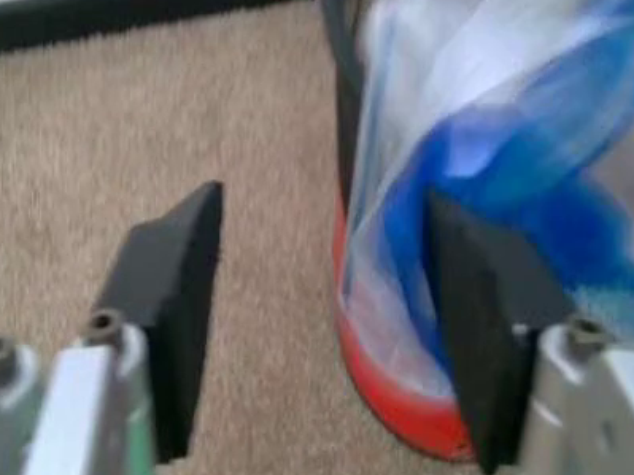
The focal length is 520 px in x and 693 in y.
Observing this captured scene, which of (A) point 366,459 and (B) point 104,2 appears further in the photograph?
(B) point 104,2

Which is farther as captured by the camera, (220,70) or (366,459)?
(220,70)

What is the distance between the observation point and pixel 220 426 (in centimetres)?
39.8

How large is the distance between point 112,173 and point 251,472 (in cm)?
24.5

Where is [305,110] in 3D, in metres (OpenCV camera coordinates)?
(-0.011, -0.096, 0.519)

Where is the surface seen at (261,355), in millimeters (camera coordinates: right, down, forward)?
(-46, 72, 422)

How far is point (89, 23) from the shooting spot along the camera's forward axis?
52.3 cm

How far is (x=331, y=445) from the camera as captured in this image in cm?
40.1

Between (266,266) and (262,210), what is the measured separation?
4.3 cm

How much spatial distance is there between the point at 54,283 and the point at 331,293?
239 mm

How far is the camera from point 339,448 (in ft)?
1.31

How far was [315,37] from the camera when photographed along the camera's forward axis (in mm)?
555

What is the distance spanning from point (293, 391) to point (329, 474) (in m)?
0.05

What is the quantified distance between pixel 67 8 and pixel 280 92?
228 mm

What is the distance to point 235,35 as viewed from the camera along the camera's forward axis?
54.9 centimetres

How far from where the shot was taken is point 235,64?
53.6 centimetres

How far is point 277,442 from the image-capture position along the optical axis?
39.8 centimetres

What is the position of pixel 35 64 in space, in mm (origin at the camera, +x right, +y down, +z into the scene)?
(-296, -137, 519)

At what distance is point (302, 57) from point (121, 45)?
0.19 metres

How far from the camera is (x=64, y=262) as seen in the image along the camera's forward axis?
439mm
